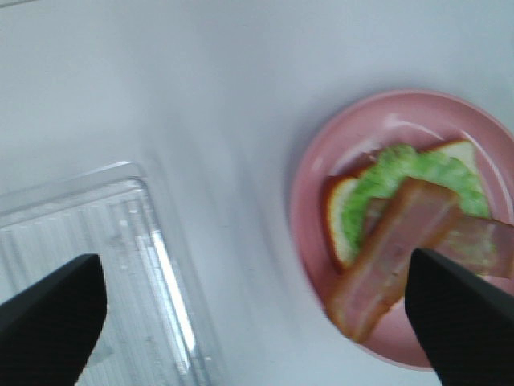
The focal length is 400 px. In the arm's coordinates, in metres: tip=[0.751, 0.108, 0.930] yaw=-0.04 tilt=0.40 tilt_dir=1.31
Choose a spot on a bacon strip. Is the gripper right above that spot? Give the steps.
Bacon strip: at (372, 285)
Going straight down, the gripper lands at: (226, 219)
Error right in the picture ≈ 0.107 m
Error up in the picture ≈ -0.044 m
Picture right, in the arm's axes = (cos(yaw), sin(yaw)) = (cos(-0.04), sin(-0.04)) = (0.999, -0.040)
Picture up, in the arm's axes = (-sin(yaw), cos(yaw)) = (0.040, 0.999)
Move = error right × picture right + error up × picture up = 0.107 × (0.999, -0.040) + (-0.044) × (0.040, 0.999) = (0.105, -0.048) m
Goal = tip + move = (0.751, 0.108) + (0.105, -0.048) = (0.856, 0.060) m
Distance to move = √(0.105² + (-0.048)²) = 0.115 m
Lined up (within 0.02 m)? 0.115 ≥ 0.02, so no
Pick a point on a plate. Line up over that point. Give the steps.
Plate: at (422, 118)
Going straight down, the gripper lands at: (226, 219)
Error right in the picture ≈ 0.155 m
Error up in the picture ≈ 0.084 m
Picture right, in the arm's axes = (cos(yaw), sin(yaw)) = (cos(-0.04), sin(-0.04)) = (0.999, -0.040)
Picture up, in the arm's axes = (-sin(yaw), cos(yaw)) = (0.040, 0.999)
Move = error right × picture right + error up × picture up = 0.155 × (0.999, -0.040) + 0.084 × (0.040, 0.999) = (0.158, 0.078) m
Goal = tip + move = (0.751, 0.108) + (0.158, 0.078) = (0.909, 0.186) m
Distance to move = √(0.158² + 0.078²) = 0.176 m
Lined up to begin with (within 0.02 m)? 0.176 ≥ 0.02, so no
